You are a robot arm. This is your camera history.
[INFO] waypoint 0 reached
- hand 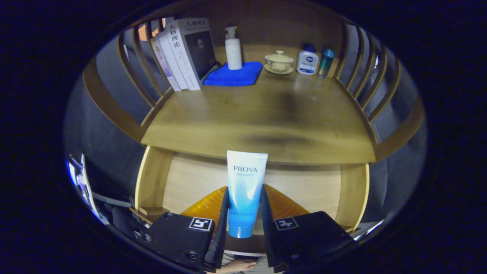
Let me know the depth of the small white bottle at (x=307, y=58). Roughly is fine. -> It's about 25 cm away.
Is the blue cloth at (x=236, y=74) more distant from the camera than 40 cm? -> Nope
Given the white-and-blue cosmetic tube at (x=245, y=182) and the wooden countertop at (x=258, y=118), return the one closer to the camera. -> I'd say the white-and-blue cosmetic tube.
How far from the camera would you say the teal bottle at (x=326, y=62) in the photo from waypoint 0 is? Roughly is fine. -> 25 cm, roughly.
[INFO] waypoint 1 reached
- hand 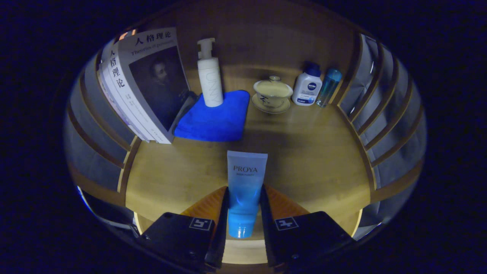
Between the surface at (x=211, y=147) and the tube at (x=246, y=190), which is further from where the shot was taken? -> It would be the surface at (x=211, y=147).
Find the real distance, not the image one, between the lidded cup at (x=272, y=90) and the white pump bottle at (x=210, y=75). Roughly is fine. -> Roughly 12 cm in a straight line.
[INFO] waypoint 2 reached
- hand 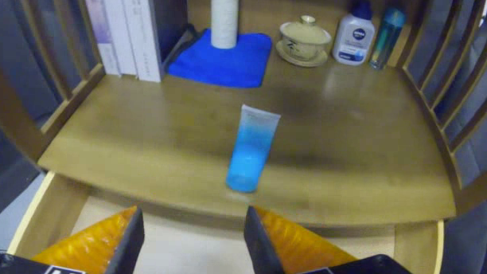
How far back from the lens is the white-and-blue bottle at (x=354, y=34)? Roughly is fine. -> Looks like 36 cm.
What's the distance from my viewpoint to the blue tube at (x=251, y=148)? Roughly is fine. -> The depth is 23 cm.
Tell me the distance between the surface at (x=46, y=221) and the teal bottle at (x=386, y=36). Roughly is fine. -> Around 61 cm.
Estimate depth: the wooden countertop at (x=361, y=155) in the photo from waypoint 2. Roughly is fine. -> The camera is 28 cm from the wooden countertop at (x=361, y=155) in the photo from waypoint 2.
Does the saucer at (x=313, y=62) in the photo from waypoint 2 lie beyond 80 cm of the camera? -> Nope
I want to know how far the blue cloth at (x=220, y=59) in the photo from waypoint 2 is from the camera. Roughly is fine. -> Close to 37 cm.
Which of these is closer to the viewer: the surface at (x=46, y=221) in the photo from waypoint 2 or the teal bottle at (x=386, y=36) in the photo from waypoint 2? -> It looks like the surface at (x=46, y=221) in the photo from waypoint 2 is nearer.
